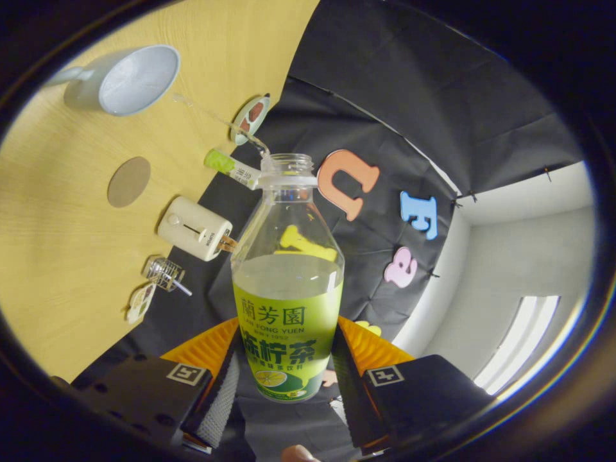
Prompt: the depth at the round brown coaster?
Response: The depth is 212 mm.

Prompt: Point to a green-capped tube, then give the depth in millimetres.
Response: (231,168), 472 mm

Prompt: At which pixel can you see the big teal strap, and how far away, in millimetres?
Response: The camera can't see the big teal strap from here.

